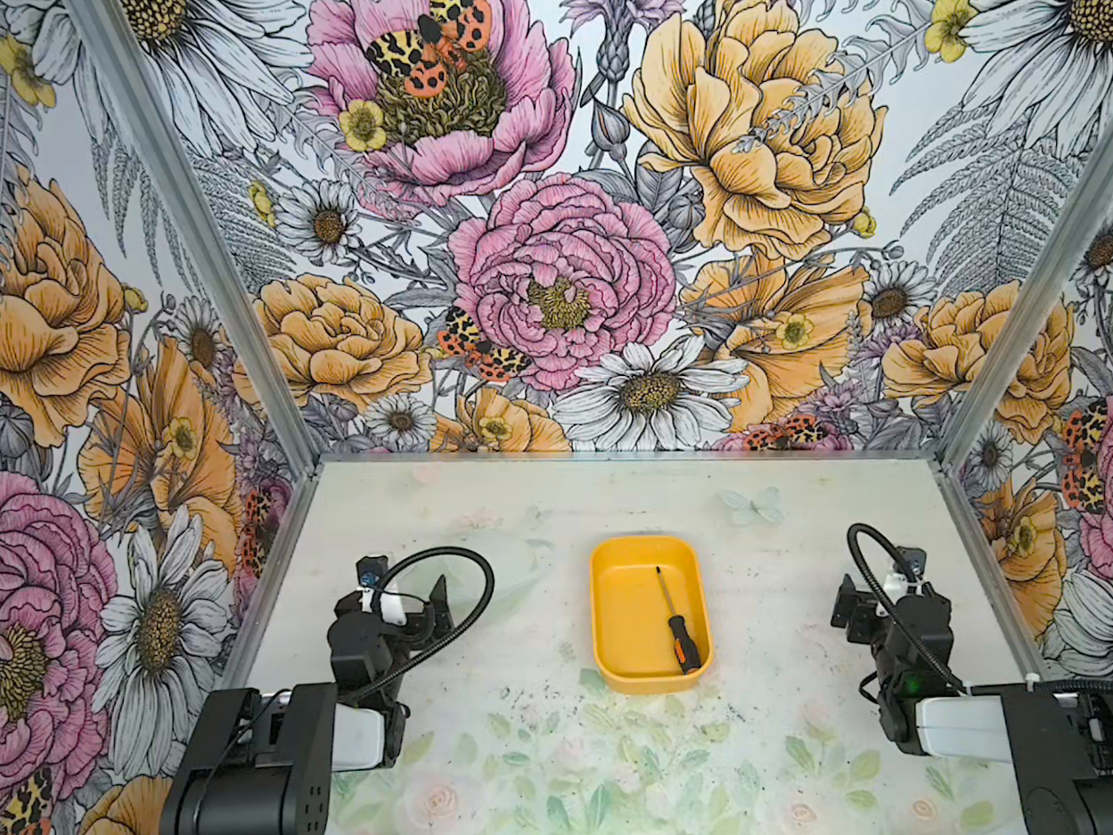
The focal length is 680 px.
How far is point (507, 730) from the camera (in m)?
0.910
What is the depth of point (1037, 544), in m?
1.050
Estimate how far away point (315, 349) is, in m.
1.107
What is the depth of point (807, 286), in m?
1.021
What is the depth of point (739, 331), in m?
1.082
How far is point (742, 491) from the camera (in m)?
1.201
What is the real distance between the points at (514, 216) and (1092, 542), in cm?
91.5
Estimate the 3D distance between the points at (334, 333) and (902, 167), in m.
0.860
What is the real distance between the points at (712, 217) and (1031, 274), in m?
0.488
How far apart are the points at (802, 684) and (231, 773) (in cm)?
72.5
